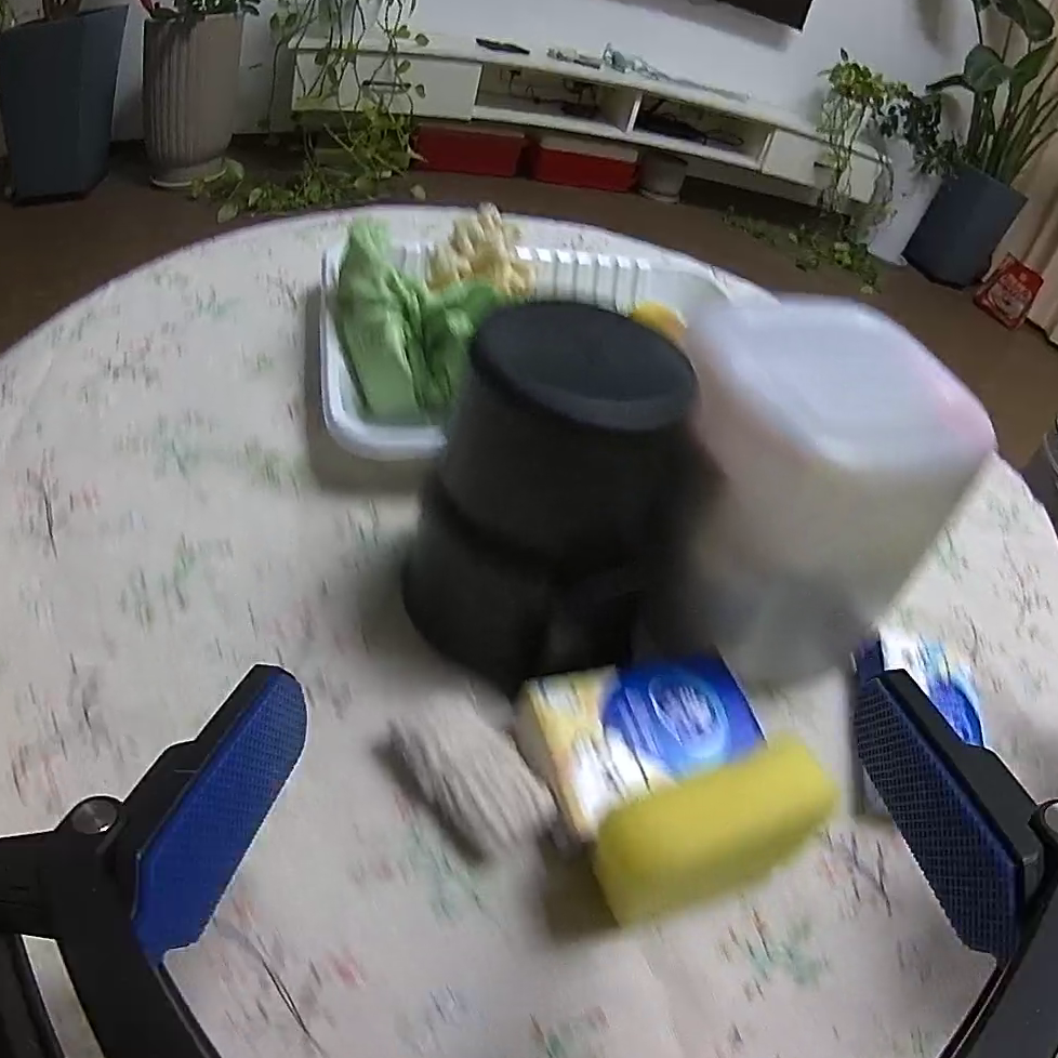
Is it left or right that the translucent white container @ (830, 464) needs to move in order to be horizontally centred in the image?
(A) right
(B) left
=> B
Taking the translucent white container @ (830, 464) as the fixed target, in which direction, right or left, must the green cloth @ (386, 325) travel within the frame?
(A) left
(B) right
=> B
If the green cloth @ (386, 325) stays put, does the translucent white container @ (830, 464) need a nudge closer to the camera or farther from the camera to meet it?
(A) closer
(B) farther
=> B
